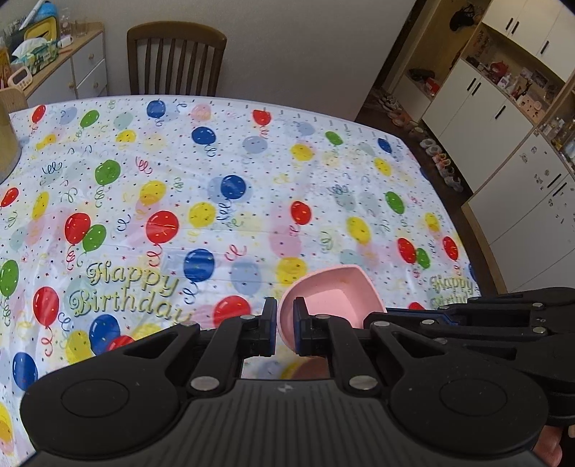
The range from the camera to the spot at 210,271 is 312 millimetres.
Between the spot at 405,106 and the spot at 76,218, the one that lies farther from the camera is the spot at 405,106.
The spot at 438,293 has a depth from the camera of 392 millimetres.
Measured point to point, the spot at 76,218 and the spot at 210,271 are 211 millimetres apart.
When the spot at 340,255 and the spot at 160,246 are compared by camera distance, the farther is the spot at 340,255.
Relative to the camera, the spot at 100,163 sits at a depth of 346 millimetres.
